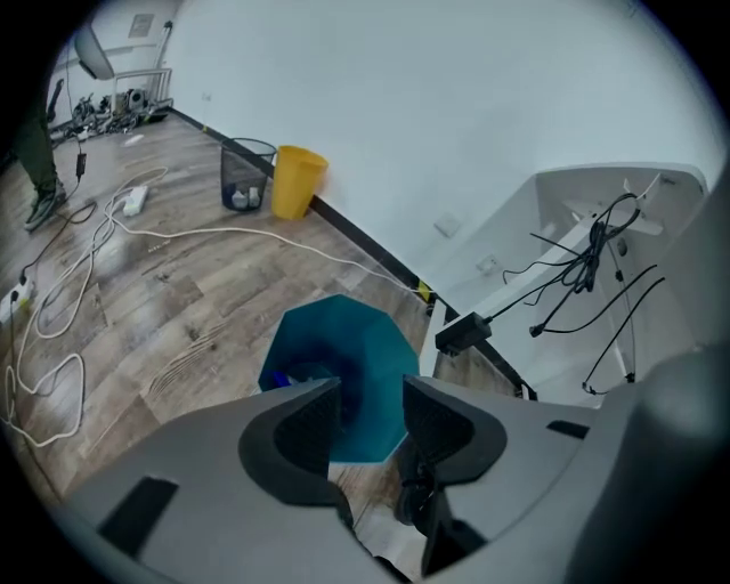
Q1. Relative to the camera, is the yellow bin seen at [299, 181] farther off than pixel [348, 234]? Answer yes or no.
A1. no

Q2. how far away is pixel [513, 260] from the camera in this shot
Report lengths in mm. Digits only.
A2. 604

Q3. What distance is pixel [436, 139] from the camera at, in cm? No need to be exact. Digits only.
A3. 51

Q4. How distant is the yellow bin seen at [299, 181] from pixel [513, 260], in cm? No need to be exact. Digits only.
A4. 95

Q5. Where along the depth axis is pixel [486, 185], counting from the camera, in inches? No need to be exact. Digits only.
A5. 20

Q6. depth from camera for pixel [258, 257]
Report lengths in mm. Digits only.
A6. 564

